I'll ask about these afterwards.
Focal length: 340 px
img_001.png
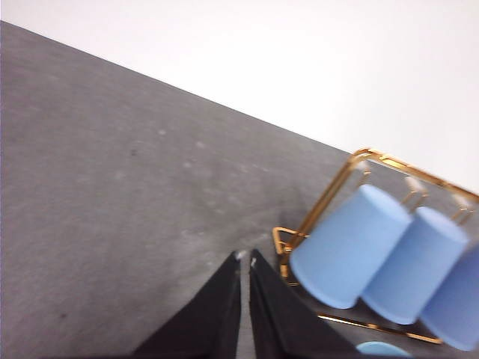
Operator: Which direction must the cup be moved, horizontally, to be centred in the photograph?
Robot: left
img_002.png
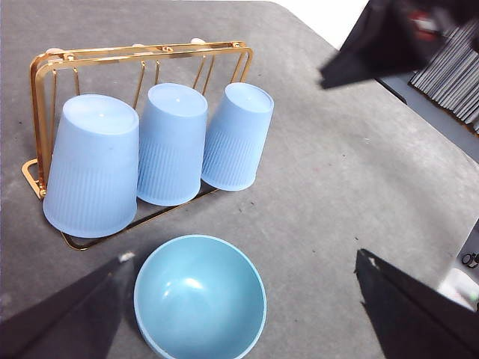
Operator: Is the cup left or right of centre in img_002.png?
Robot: left
